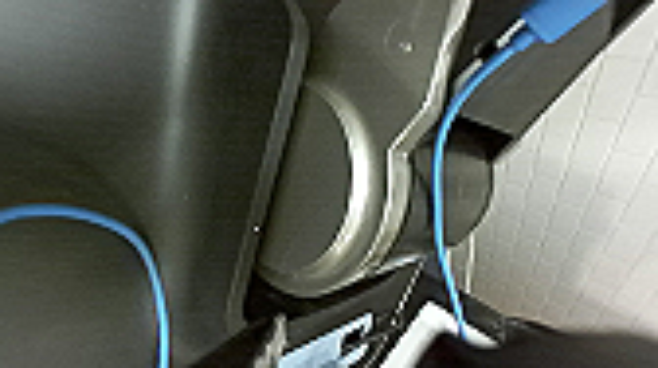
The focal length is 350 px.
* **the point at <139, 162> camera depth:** 16.5 centimetres
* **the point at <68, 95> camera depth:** 13.9 centimetres
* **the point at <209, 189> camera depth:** 18.3 centimetres
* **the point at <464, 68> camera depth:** 14.5 centimetres
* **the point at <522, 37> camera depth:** 12.3 centimetres
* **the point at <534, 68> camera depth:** 17.3 centimetres
